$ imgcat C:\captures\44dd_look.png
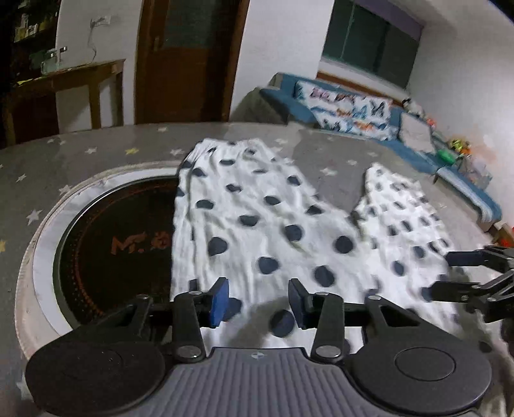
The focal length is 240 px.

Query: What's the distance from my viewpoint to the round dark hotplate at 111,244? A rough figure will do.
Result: 0.20 m
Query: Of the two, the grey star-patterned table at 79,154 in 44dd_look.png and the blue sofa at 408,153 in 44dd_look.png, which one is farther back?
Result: the blue sofa
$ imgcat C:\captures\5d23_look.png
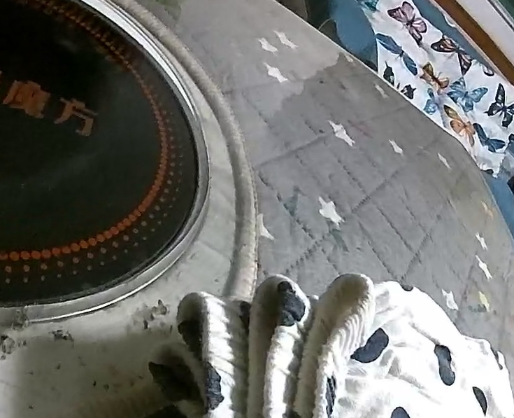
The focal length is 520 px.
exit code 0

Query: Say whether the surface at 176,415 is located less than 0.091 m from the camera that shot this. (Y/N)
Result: N
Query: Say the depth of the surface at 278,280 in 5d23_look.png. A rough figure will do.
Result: 0.15 m
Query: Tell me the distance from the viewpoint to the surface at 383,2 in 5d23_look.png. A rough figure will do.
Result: 1.98 m
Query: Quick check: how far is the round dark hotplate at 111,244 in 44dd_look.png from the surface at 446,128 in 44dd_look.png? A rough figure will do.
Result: 3.69 m
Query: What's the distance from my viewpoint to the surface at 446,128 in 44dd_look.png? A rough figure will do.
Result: 2.30 m
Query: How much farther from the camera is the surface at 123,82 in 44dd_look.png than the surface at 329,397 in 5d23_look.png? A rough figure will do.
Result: 1.39 m
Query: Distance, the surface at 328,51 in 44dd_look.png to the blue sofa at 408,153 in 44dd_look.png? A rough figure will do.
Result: 1.65 m
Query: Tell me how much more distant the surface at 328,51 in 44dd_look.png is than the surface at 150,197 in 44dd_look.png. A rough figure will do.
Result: 2.07 m
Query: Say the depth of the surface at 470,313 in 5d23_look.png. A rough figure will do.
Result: 0.38 m
